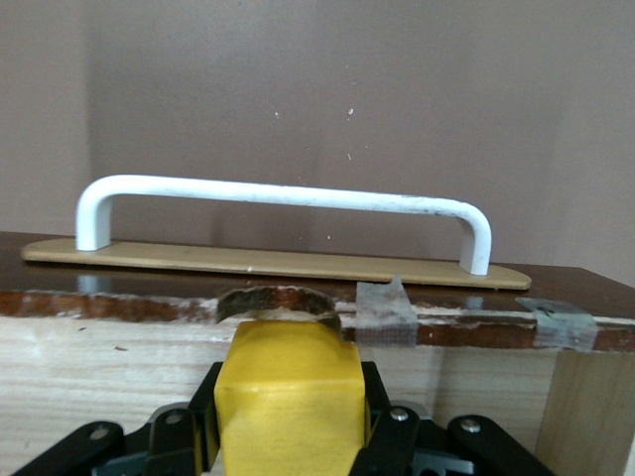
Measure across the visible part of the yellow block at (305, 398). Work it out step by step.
Actual span ≈ 5.0 cm
Edges: (215, 398), (364, 398)
Span in the image = 364 - 215 = 149 px
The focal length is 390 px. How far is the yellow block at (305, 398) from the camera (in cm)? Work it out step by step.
Depth = focal length * actual span / span in the image = 390 * 5.0 / 149 = 13.1 cm
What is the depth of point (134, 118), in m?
0.276
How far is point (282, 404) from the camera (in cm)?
13.1
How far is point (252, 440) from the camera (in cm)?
13.4
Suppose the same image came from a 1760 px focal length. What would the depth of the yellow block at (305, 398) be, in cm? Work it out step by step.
Depth = focal length * actual span / span in the image = 1760 * 5.0 / 149 = 59.1 cm
